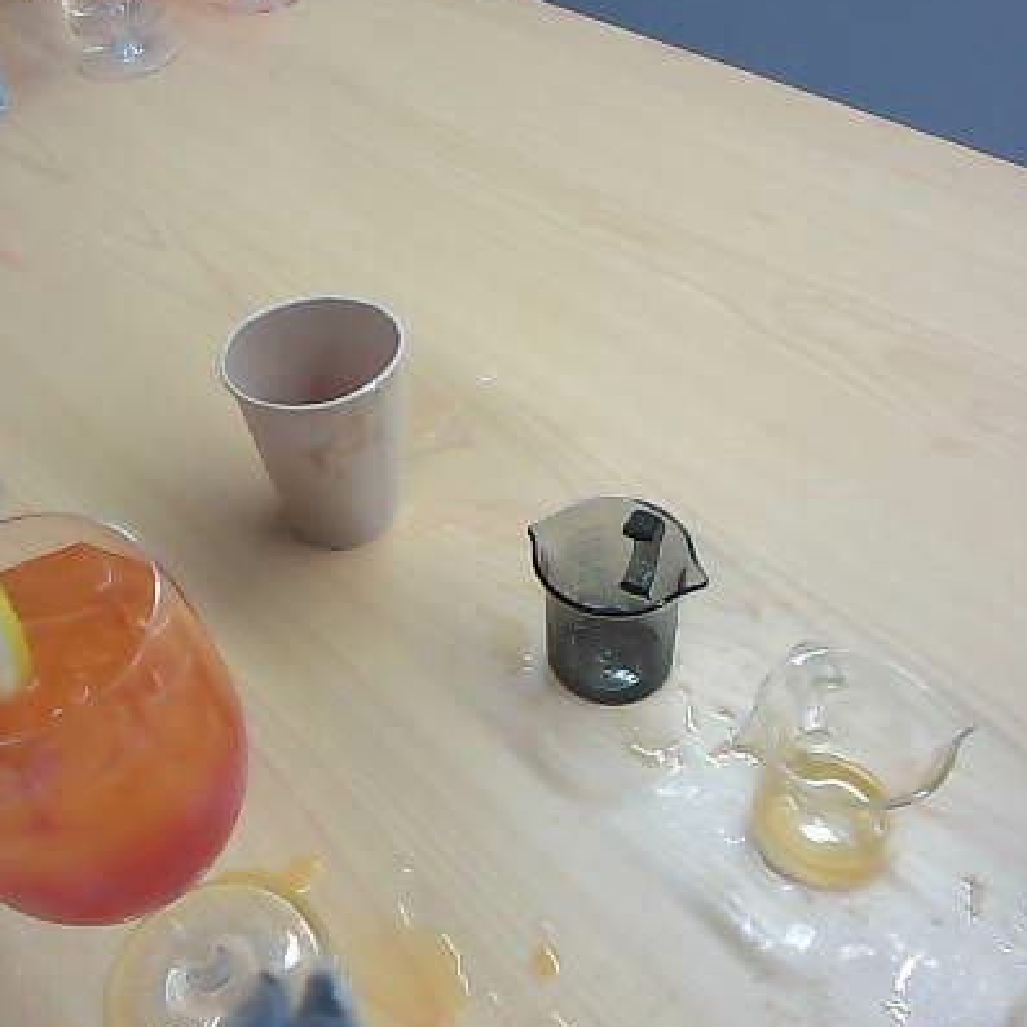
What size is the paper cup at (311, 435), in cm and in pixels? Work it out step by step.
Actual size ≈ 10.6 cm
Edges: (311, 298), (311, 541)
Size in pixels = 541 - 298 = 243 px
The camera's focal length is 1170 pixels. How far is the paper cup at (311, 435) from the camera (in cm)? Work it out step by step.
Depth = focal length · actual size / size in pixels = 1170 · 10.6 / 243 = 51.0 cm
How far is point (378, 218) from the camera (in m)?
0.710
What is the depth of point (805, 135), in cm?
72.5
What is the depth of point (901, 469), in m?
0.528
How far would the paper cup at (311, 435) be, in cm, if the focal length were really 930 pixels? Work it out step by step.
Depth = focal length · actual size / size in pixels = 930 · 10.6 / 243 = 40.6 cm
